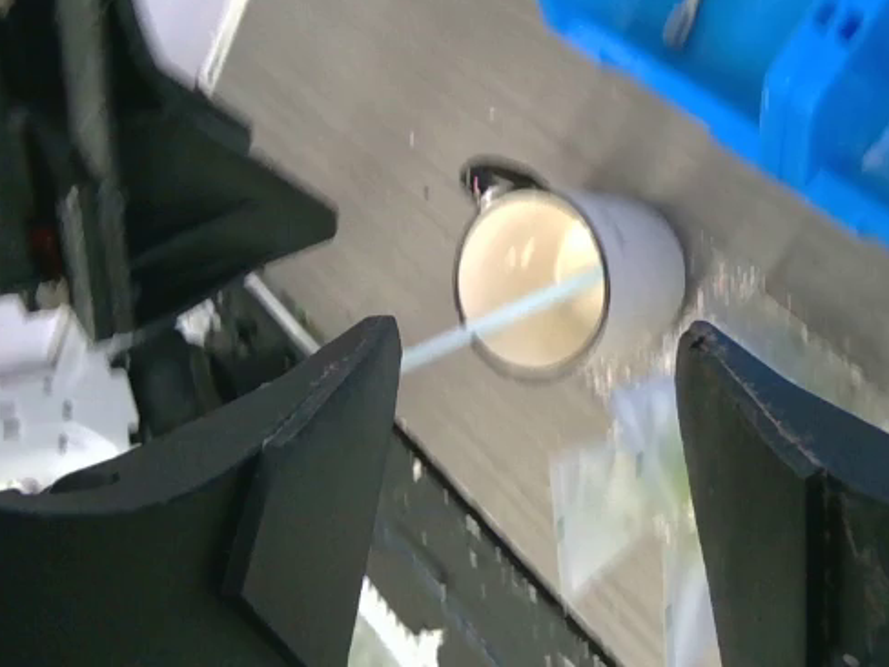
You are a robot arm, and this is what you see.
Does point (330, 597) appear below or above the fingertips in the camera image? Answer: below
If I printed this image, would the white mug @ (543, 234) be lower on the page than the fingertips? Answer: no
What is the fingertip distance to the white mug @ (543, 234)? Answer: 23 centimetres
